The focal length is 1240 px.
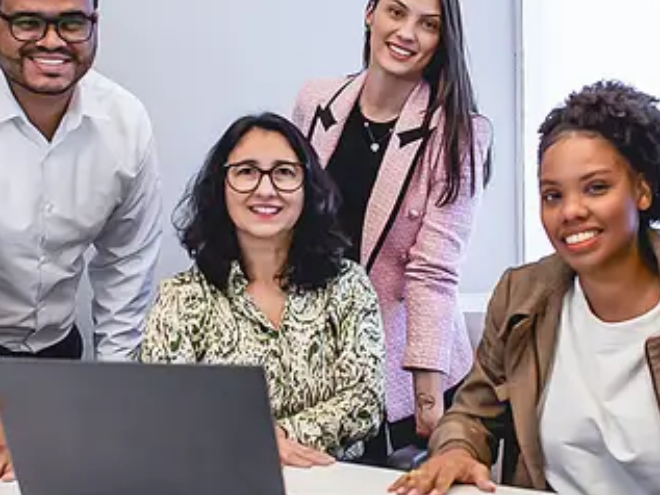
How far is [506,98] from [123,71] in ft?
5.60

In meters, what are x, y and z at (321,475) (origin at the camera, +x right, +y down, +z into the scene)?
(-0.01, 0.31, 1.71)

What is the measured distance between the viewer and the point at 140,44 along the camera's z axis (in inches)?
125

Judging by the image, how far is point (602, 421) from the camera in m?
1.78

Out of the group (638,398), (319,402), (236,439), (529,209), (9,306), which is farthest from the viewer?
(529,209)

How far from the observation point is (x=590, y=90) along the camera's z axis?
198 cm

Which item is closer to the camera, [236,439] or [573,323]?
[236,439]

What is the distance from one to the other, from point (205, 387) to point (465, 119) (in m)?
1.39

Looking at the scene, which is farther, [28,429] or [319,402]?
[319,402]

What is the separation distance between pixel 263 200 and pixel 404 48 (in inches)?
21.5

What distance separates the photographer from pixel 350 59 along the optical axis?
386 centimetres

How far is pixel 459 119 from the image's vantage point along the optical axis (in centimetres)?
248

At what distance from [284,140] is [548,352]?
614 millimetres

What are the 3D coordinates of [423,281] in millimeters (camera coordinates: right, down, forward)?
(186, 68, 2470)

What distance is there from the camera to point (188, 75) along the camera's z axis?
3.31m

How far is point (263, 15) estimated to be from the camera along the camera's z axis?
11.6 feet

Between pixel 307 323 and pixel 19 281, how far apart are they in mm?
667

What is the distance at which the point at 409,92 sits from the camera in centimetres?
258

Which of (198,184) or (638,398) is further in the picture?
(198,184)

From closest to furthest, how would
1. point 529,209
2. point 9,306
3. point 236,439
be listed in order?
point 236,439, point 9,306, point 529,209

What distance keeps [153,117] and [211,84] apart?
239mm

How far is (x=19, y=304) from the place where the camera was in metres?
2.46

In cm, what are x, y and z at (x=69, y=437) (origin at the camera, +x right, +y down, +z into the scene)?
(-27, 19, 129)
